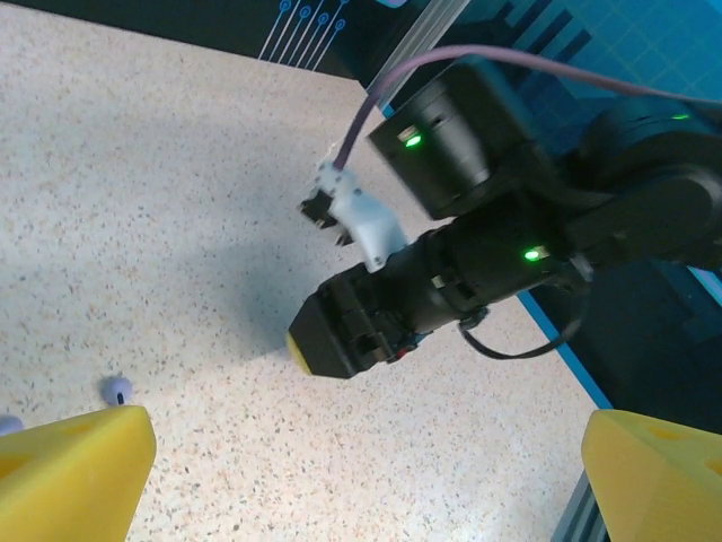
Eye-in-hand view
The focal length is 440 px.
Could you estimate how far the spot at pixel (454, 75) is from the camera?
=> ~20.3 cm
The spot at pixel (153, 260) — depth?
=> ~35.4 cm
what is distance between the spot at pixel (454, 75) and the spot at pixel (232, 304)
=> ~25.8 cm
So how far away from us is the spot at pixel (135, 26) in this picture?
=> ~50.3 cm
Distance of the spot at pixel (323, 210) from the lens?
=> ~28.9 cm
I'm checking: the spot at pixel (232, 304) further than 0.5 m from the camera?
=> No
